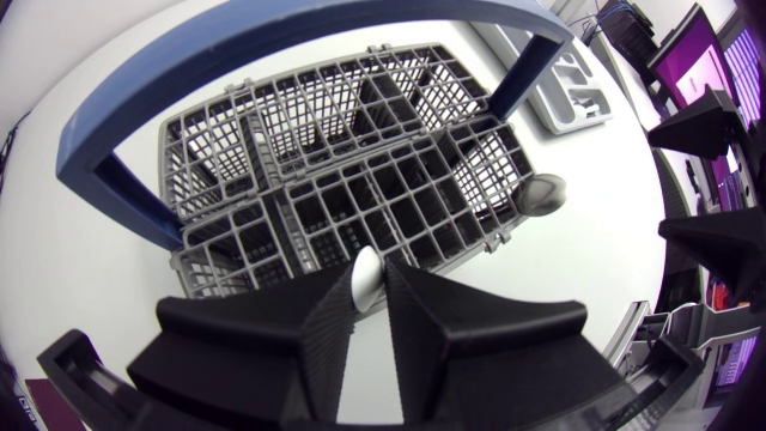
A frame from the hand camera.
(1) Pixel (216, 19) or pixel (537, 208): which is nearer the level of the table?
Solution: Pixel (537, 208)
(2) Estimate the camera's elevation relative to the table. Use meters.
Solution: ~0.247 m
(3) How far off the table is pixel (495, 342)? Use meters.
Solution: ~0.206 m
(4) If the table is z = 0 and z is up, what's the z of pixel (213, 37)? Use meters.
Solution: ~0.215 m
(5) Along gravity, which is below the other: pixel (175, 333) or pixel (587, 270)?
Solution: Pixel (587, 270)
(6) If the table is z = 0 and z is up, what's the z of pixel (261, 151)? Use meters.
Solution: ~0.118 m
